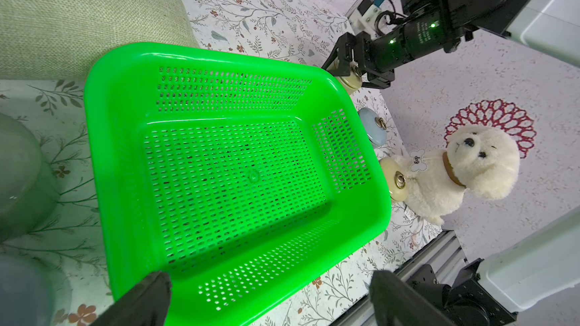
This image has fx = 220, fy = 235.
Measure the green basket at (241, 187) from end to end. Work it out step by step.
Actual size ≈ 25.9 cm
Edge pixels: (222, 52), (261, 315)
Size in pixels = √((261 - 222)² + (315 - 52)²) = 266 px
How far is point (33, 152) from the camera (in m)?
0.16
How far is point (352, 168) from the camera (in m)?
0.38
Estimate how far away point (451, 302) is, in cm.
37.0
